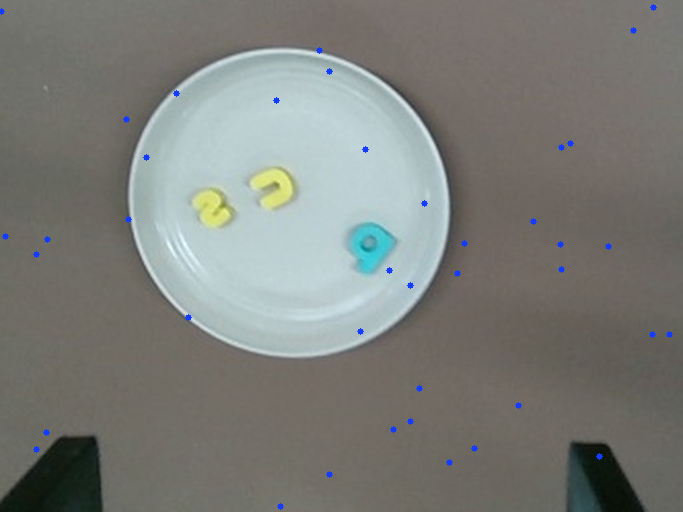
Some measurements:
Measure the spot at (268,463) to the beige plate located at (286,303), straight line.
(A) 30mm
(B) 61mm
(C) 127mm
C
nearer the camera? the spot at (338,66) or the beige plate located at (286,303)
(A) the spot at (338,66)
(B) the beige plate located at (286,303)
A
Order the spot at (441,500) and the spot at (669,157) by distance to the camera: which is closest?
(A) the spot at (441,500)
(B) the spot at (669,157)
B
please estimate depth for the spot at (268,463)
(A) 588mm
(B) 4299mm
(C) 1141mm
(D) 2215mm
A
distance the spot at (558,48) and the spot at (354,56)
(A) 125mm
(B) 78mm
A
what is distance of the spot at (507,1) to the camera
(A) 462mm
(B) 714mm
A
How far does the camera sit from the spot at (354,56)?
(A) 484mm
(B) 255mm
A
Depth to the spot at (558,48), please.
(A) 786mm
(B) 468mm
B
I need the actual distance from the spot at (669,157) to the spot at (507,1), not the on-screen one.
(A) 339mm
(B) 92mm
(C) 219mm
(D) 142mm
D
